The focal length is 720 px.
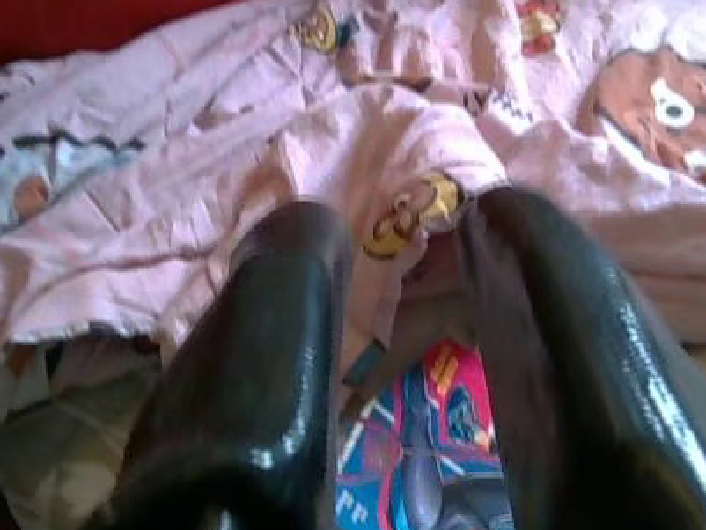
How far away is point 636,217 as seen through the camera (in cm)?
47.1

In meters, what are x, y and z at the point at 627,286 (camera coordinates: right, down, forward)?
(0.031, 0.002, 0.078)

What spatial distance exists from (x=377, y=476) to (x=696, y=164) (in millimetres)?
399

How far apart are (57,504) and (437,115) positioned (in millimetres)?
362

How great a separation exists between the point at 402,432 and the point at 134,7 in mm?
505

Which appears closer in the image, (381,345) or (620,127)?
(381,345)

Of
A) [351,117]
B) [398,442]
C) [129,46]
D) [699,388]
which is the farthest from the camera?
[129,46]

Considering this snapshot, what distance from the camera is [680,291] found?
0.47 metres

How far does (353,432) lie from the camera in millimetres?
434

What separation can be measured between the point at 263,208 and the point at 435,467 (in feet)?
0.69

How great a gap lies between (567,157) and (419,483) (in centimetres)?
25.4

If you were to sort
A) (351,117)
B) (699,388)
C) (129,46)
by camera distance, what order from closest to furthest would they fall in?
(699,388) < (351,117) < (129,46)

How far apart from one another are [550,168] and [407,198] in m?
0.14

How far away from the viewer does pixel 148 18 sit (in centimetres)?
71.8

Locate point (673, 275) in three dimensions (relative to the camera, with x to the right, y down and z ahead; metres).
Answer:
(0.218, 0.008, 0.468)

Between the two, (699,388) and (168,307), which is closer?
(699,388)

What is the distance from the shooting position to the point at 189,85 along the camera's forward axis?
667 millimetres

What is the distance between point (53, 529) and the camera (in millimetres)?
501

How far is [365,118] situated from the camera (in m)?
0.54

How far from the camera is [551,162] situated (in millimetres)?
507

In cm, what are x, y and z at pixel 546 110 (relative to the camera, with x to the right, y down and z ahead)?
(18.4, -14.8, 65.7)

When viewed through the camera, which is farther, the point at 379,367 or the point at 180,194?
the point at 180,194

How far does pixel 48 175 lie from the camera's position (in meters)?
0.57
